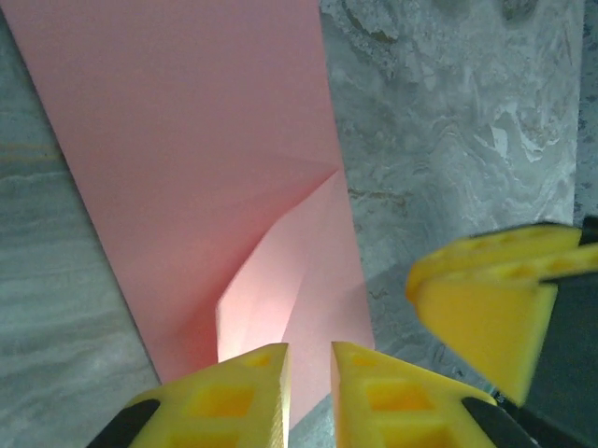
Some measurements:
<question>How far apart are the fingertips and the pink paper sheet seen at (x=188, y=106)? In centimetres, please. Return JSON.</question>
<answer>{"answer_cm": 8.1}</answer>
